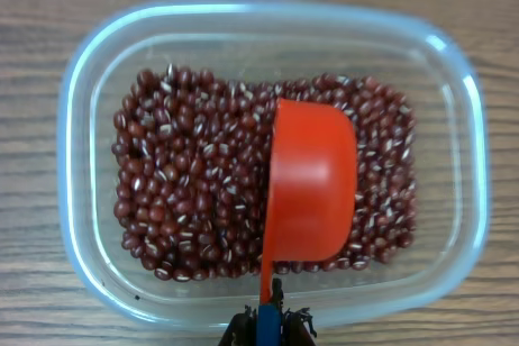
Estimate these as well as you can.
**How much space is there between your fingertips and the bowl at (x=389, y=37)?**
Approx. 7.5 in.

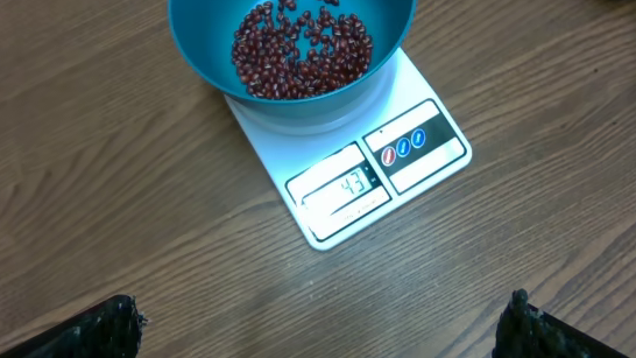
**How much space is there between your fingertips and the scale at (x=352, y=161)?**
Approx. 8.6 in.

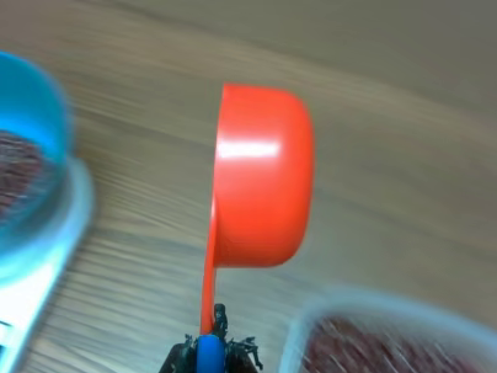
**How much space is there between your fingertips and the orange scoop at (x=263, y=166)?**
Approx. 2.0 in.

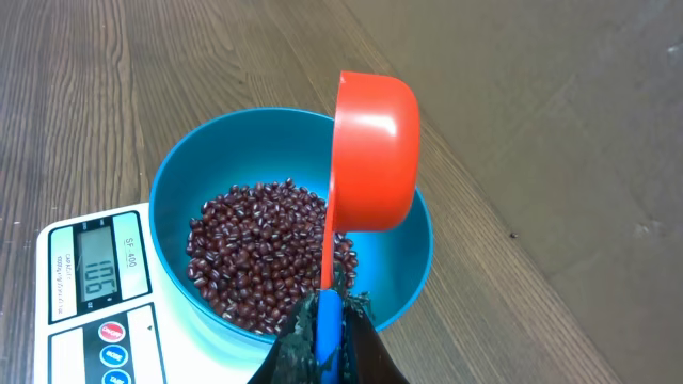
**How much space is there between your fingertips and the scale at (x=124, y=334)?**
Approx. 7.1 in.

